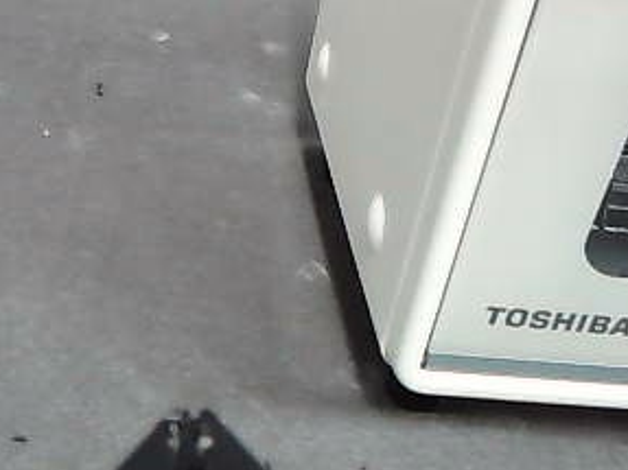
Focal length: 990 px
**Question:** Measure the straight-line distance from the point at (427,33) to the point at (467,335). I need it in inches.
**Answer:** Just about 3.3 inches.

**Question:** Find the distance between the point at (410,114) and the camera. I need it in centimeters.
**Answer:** That's 28.7 centimeters.

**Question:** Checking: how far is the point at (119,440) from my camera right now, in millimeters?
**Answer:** Its depth is about 283 millimeters.

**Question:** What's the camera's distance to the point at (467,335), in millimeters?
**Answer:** Roughly 282 millimeters from the viewpoint.

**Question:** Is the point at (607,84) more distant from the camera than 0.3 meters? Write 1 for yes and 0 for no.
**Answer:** 0

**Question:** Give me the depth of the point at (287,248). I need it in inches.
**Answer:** The depth is 15.2 inches.

